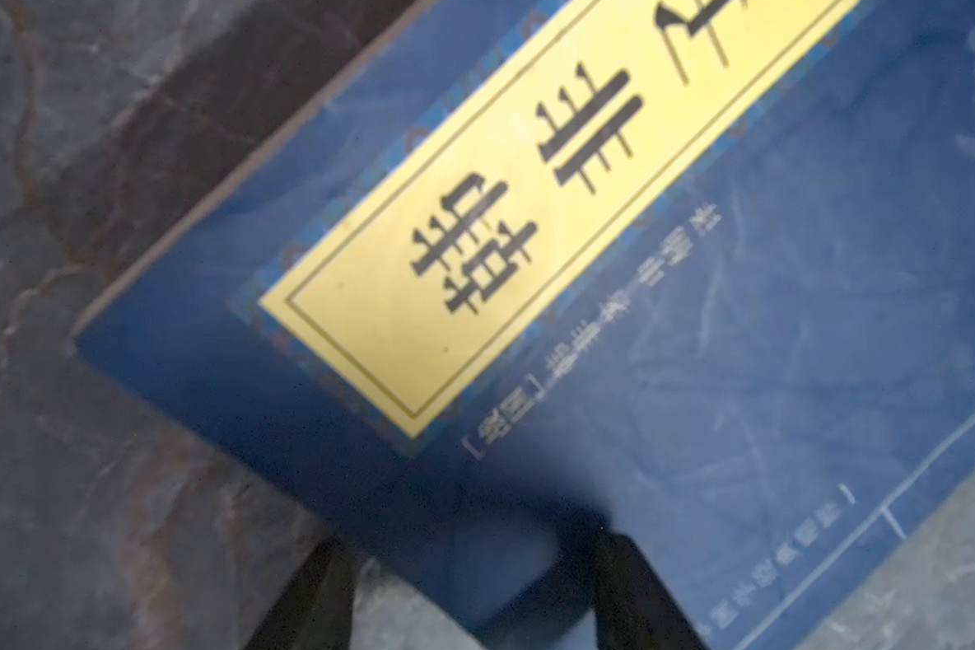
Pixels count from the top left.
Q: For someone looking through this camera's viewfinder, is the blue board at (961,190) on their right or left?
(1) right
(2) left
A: (1) right
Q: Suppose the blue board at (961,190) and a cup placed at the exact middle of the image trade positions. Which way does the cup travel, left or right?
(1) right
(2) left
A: (1) right
